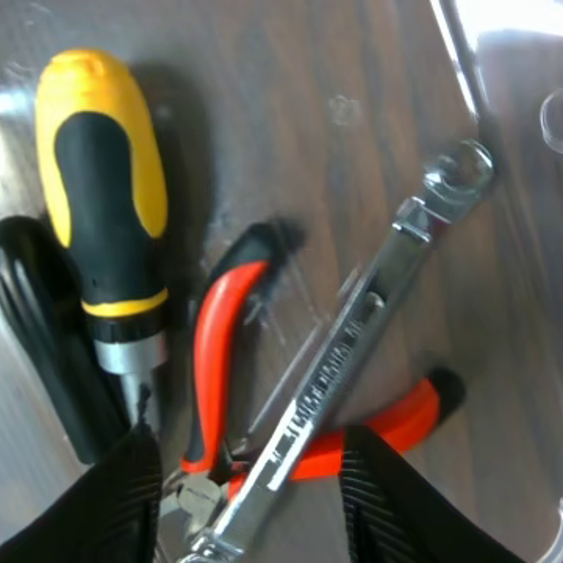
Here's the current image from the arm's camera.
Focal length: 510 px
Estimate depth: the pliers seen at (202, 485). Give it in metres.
Around 0.165 metres
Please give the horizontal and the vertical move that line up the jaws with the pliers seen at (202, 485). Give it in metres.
Left 0.015 metres / down 0.059 metres
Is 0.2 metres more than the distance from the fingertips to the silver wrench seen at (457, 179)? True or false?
True
